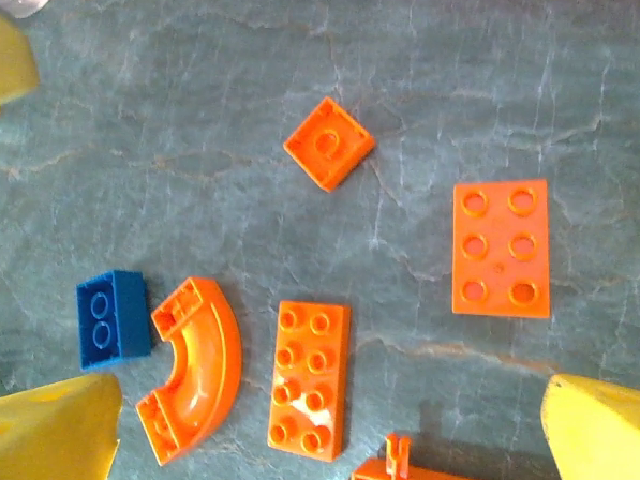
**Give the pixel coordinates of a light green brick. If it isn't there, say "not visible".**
not visible

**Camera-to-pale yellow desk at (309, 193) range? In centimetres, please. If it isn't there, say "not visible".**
not visible

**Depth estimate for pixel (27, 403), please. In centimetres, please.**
The camera is 7.7 centimetres from pixel (27, 403).

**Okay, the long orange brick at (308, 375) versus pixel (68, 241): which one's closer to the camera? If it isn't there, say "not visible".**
The long orange brick at (308, 375), it seems.

